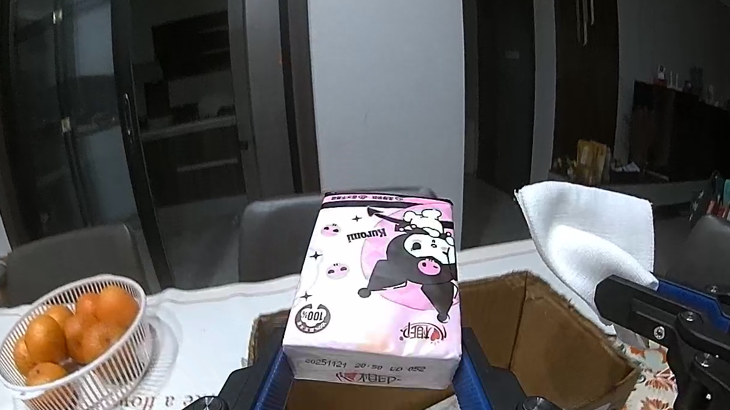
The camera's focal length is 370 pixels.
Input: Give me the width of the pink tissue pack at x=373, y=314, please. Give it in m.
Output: 0.047
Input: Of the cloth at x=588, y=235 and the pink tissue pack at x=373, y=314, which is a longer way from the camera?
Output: cloth
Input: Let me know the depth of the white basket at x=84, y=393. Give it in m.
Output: 0.322
